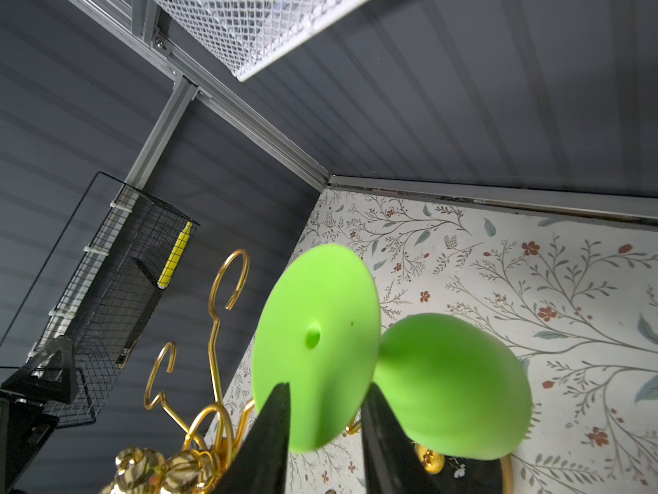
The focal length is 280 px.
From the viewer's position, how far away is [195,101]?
1.910 ft

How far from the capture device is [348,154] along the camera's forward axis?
591 mm

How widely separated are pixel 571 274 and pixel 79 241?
773 mm

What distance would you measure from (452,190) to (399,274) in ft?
0.531

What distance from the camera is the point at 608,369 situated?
264 millimetres

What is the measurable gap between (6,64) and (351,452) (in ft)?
2.543

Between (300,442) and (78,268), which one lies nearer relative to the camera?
(300,442)

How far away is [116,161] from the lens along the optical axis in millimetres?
529

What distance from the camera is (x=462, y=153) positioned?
39.6cm

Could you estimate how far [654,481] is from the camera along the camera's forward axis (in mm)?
227

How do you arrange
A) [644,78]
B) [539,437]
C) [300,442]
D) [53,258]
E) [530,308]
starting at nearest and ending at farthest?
[300,442], [644,78], [539,437], [530,308], [53,258]

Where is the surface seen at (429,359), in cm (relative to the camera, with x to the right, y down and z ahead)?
(5.3, 5.5, 14.7)

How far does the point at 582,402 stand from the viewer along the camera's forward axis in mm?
268

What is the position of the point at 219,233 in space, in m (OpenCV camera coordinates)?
(-0.266, -0.032, 0.672)

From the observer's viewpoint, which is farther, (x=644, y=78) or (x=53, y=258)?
(x=53, y=258)

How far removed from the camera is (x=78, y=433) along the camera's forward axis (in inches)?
23.38

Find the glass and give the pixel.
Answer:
(317, 334)

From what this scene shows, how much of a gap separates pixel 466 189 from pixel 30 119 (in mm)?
734
